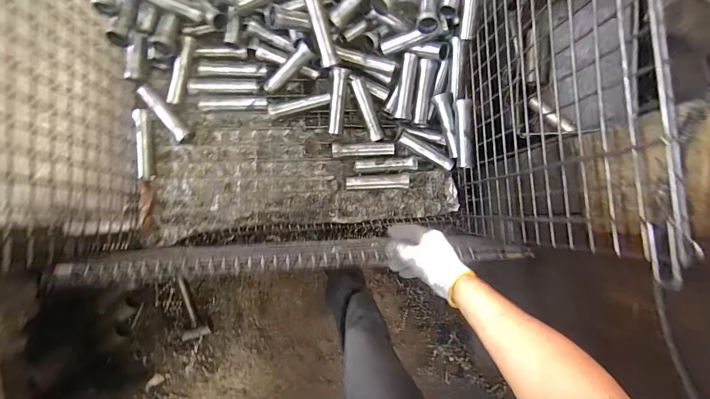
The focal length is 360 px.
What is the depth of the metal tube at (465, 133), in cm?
102.2
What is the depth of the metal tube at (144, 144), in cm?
101.9
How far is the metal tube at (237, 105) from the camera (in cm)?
106.4
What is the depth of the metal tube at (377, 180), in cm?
108.6
